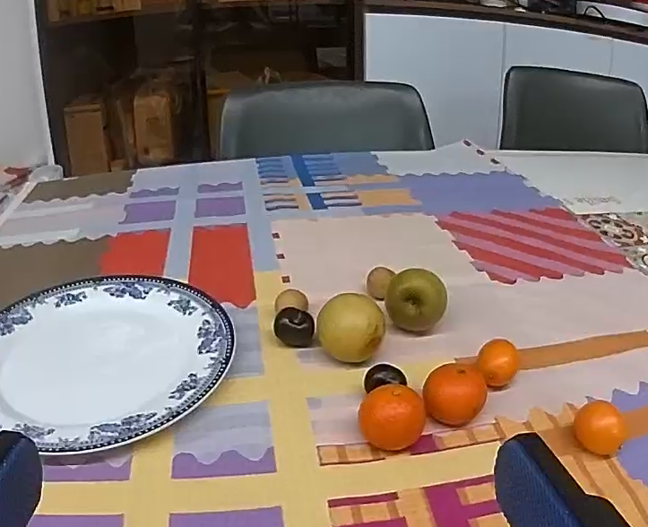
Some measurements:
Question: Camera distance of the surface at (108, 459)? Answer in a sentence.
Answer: From where the picture was taken, the surface at (108, 459) is about 298 millimeters away.

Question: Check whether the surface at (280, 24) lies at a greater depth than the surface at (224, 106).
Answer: yes

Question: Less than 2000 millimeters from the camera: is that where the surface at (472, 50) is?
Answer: yes

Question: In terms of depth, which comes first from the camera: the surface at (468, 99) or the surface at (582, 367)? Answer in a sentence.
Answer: In this photo, of the surface at (468, 99) and the surface at (582, 367), the one closer to the camera is the surface at (582, 367).

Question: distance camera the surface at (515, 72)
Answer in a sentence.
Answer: By my estimate, the surface at (515, 72) is 1077 millimeters from the camera.

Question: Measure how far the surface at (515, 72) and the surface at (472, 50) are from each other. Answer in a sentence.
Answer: As the crow flies, the surface at (515, 72) to the surface at (472, 50) is 305 millimeters.

